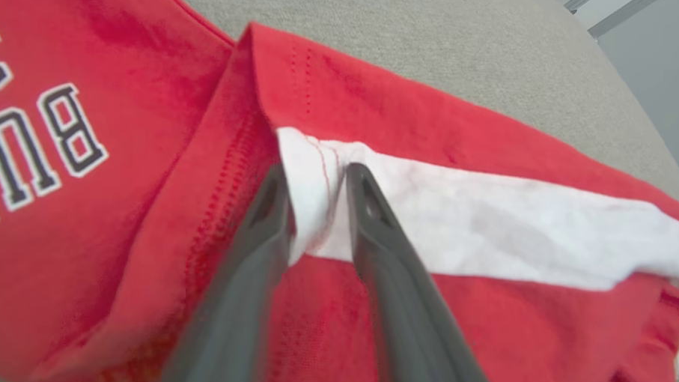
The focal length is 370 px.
Prompt: Please tell me the depth of point column 575, row 82 as seen from the camera. Report lengths in centimeters. Roughly is fine. Say it as you would aloud.
Response: Thirty-five centimetres

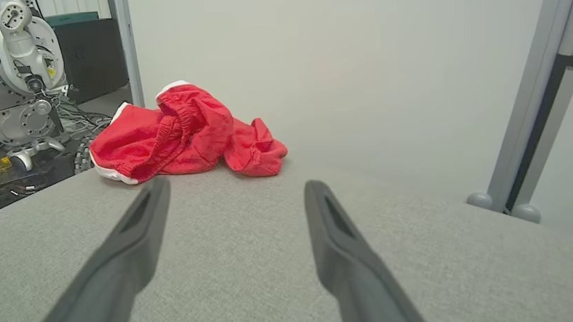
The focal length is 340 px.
Prompt: Please tell me the depth of point column 330, row 34 as seen from the camera. Report lengths in centimeters. Roughly is fine. Say it as you would aloud.
Response: Seventy centimetres

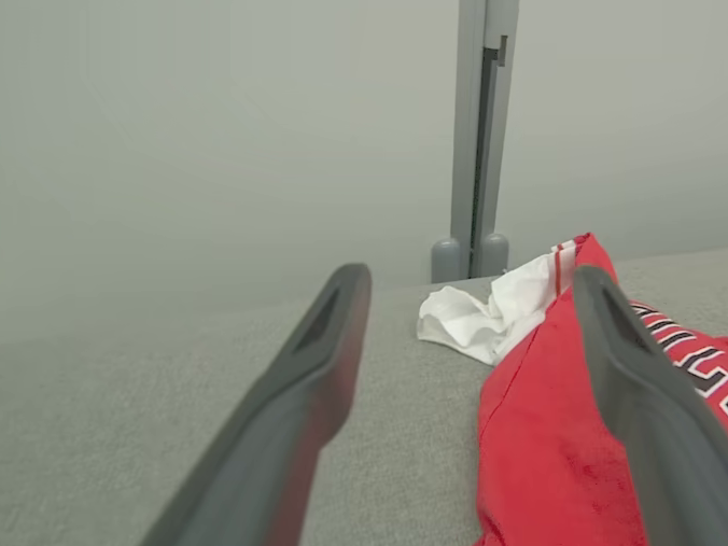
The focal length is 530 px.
Prompt: Please tell me the depth of point column 419, row 166 as seen from the camera. Report lengths in centimeters. Roughly is fine. Say it as you would aloud.
Response: Sixty-four centimetres

